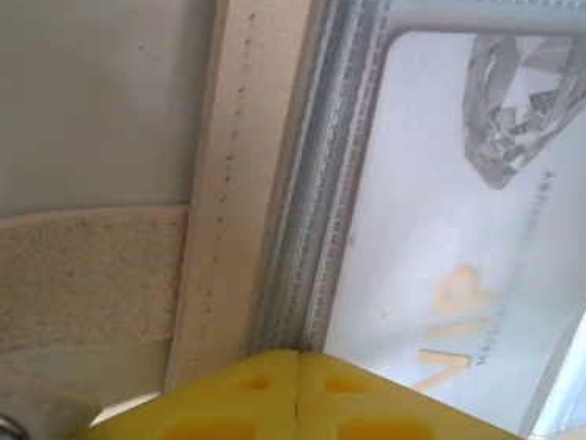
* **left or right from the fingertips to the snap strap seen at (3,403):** left
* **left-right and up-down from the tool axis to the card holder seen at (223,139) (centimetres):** 0.9 left; 4.1 up
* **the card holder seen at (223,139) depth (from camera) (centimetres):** 7.5
